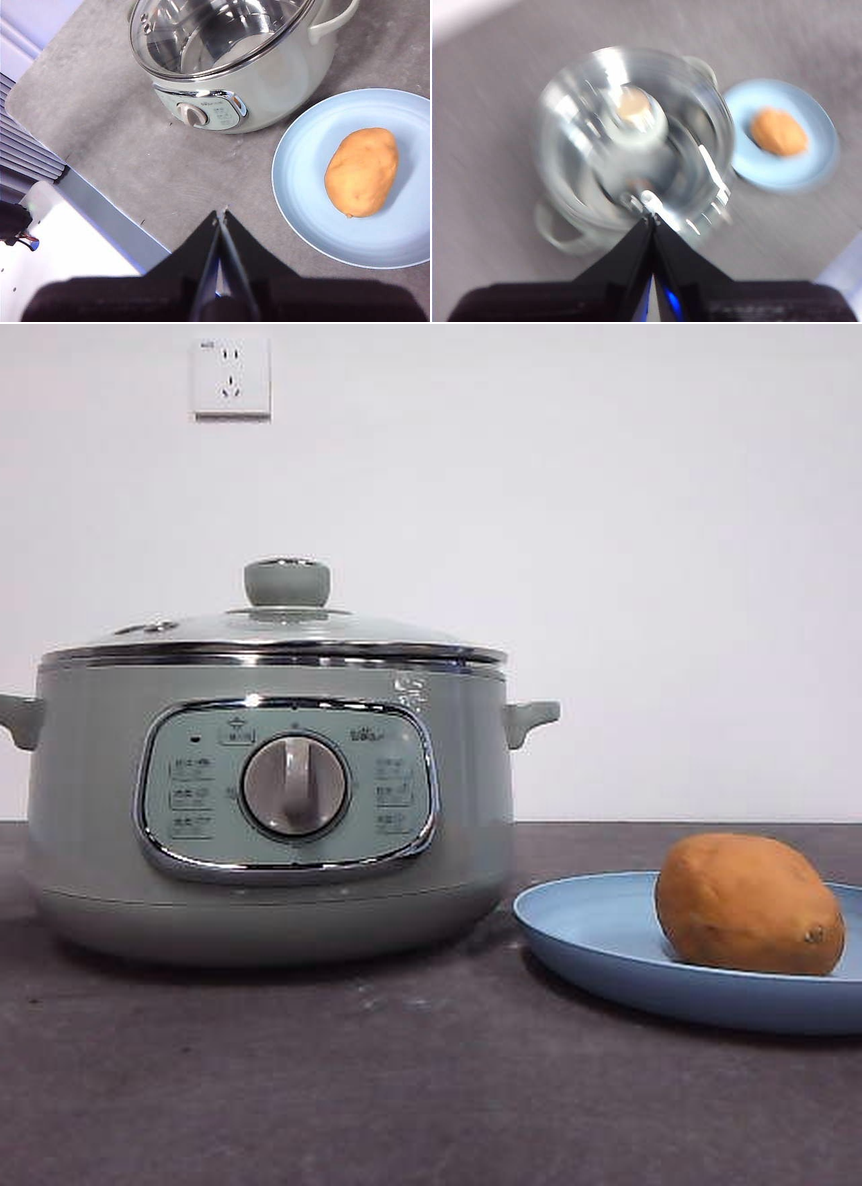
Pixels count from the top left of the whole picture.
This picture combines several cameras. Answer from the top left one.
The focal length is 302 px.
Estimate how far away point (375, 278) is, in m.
0.300
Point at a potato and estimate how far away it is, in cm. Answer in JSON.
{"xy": [362, 172], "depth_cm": 28.6}
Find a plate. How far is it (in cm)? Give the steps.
Pixel: (302, 194)
Edges: (350, 90), (350, 265)
Size in pixels = 265 - 90 = 175 px
Actual size ≈ 19.9 cm
Distance = focal length · actual size / size in pixels = 302 · 19.9 / 175 = 34.3 cm
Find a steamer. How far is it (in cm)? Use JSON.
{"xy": [262, 80], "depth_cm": 31.9}
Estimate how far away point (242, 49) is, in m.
0.471
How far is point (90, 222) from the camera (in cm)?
45.3
